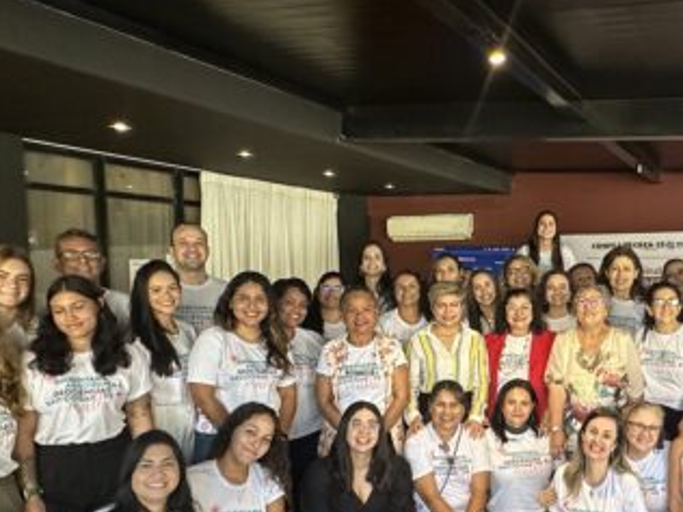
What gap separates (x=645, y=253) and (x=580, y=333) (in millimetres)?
4816

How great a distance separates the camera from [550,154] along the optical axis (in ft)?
22.0

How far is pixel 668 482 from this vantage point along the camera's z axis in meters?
2.76

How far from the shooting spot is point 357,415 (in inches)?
124

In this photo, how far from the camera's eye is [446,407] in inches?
126

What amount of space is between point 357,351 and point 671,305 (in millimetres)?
1675

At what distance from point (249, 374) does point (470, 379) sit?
113 cm

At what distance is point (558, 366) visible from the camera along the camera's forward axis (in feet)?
11.0

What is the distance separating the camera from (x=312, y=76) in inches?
173

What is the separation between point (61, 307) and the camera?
9.39 ft

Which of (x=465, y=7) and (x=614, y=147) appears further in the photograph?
(x=614, y=147)

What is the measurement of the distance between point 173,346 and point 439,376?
132cm

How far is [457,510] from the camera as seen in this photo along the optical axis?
10.7 ft

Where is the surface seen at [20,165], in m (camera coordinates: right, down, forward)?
(-2.04, -0.57, 5.26)

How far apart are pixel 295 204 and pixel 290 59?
14.7 feet

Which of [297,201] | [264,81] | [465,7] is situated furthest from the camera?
[297,201]

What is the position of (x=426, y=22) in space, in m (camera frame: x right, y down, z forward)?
(0.45, -1.10, 3.25)

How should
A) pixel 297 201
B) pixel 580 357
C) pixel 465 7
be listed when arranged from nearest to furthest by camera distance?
pixel 465 7
pixel 580 357
pixel 297 201

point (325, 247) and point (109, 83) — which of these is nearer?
point (109, 83)

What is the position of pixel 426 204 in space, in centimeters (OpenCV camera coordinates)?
(125, -69, 905)

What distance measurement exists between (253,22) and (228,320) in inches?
56.3

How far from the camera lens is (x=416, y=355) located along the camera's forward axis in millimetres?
3634

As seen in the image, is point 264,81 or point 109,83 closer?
point 109,83
